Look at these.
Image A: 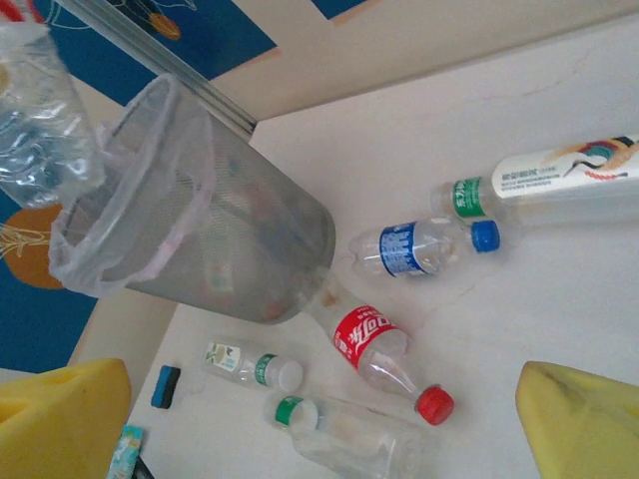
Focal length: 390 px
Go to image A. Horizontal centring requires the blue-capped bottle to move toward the left.
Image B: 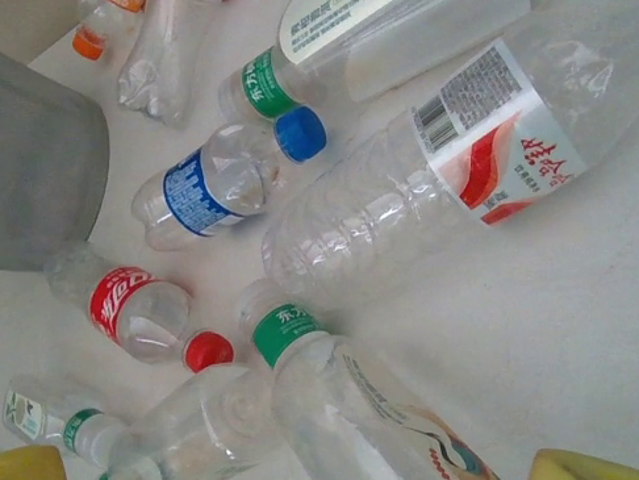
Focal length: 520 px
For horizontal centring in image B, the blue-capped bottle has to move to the right.
